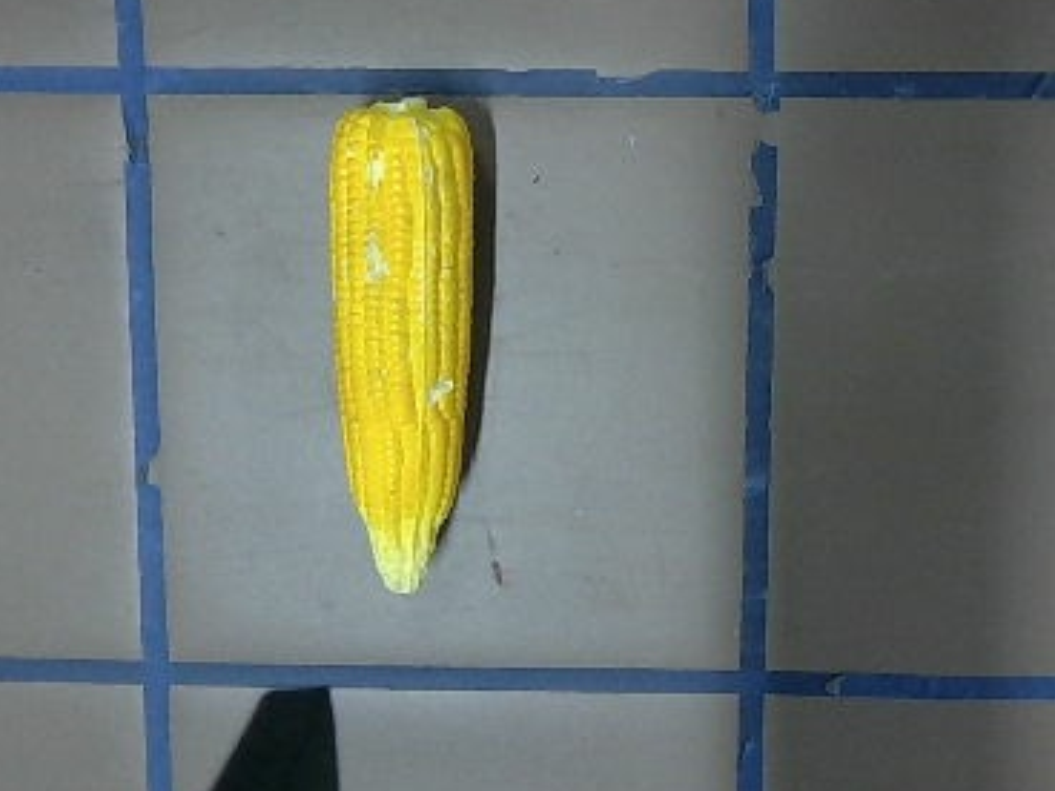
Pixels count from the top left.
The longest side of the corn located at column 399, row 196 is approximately 18.3 cm.
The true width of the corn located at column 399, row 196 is 4.6 cm.
